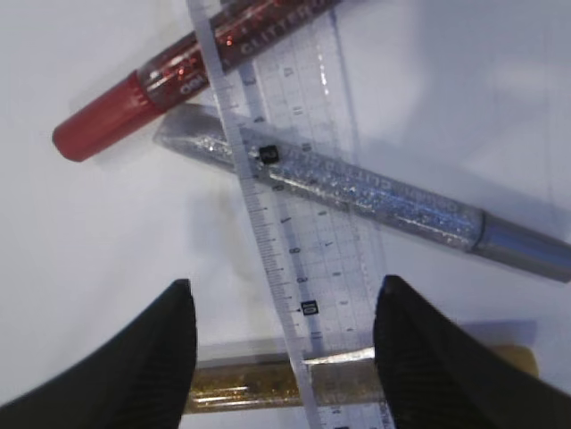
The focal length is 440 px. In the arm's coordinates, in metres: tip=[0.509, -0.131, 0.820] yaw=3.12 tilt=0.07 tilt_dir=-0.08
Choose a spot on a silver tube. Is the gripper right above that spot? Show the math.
Silver tube: at (191, 131)
Spot straight below the gripper: (287, 241)
Error right in the picture ≈ -0.027 m
Error up in the picture ≈ 0.038 m
Picture right, in the arm's axes = (cos(yaw), sin(yaw)) = (cos(3.12), sin(3.12)) = (-1.000, 0.022)
Picture up, in the arm's axes = (-sin(yaw), cos(yaw)) = (-0.022, -1.000)
Move = error right × picture right + error up × picture up = -0.027 × (-1.000, 0.022) + 0.038 × (-0.022, -1.000) = (0.026, -0.039) m
Goal = tip + move = (0.509, -0.131) + (0.026, -0.039) = (0.535, -0.170) m
Length of the move = √(0.026² + (-0.039)²) = 0.047 m
Lined up (within 0.02 m)? 0.047 ≥ 0.02, so no
